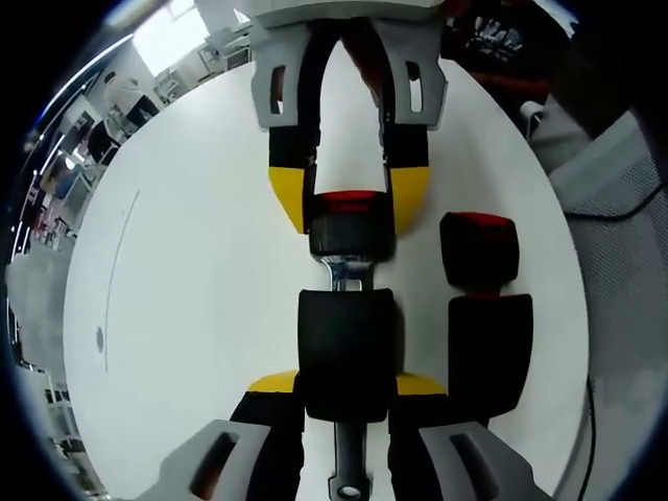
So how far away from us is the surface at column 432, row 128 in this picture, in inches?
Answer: Estimated at 3.5 in.
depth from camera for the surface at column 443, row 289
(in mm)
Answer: Approximately 135 mm.
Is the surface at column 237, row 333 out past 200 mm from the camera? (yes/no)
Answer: No
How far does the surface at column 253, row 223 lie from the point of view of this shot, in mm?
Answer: Somewhere near 169 mm.
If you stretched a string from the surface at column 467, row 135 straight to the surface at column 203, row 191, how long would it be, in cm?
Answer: About 28.7 cm apart.
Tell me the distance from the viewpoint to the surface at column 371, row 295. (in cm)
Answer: Roughly 11.0 cm from the viewpoint.
